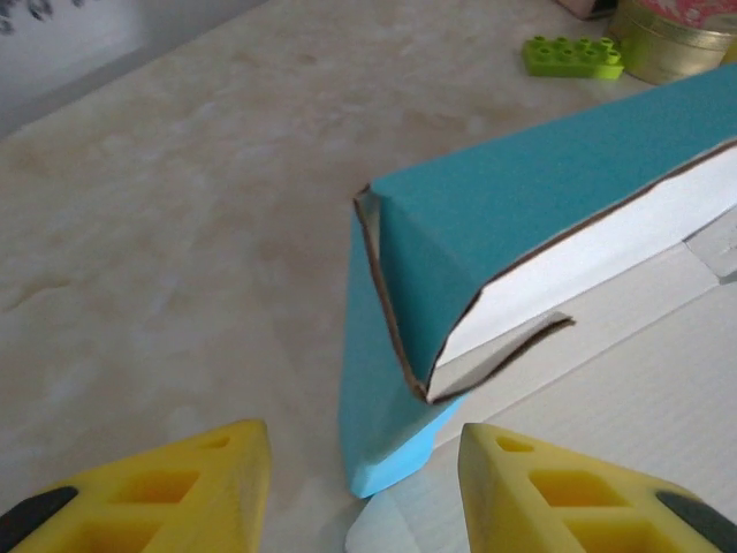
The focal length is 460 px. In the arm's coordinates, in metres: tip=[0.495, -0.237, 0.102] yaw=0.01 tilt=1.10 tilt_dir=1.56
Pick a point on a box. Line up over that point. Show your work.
Box: at (541, 196)
Where the gripper would land: (357, 517)
Gap right in the image: about 0.023 m
Gap up in the image: about 0.018 m
Image right, in the arm's axes = (cos(yaw), sin(yaw)) = (cos(0.01), sin(0.01)) = (1.000, 0.010)
Image up, in the arm's axes = (-sin(yaw), cos(yaw)) = (-0.010, 1.000)
Move = gap right * image right + gap up * image up = 0.023 * (1.000, 0.010) + 0.018 * (-0.010, 1.000) = (0.023, 0.018) m
New position = tip + move = (0.495, -0.237) + (0.023, 0.018) = (0.518, -0.219) m
Distance to move = sqrt(0.023^2 + 0.018^2) = 0.029 m
Lined up before moving (within 0.02 m)? 0.029 >= 0.02, so no
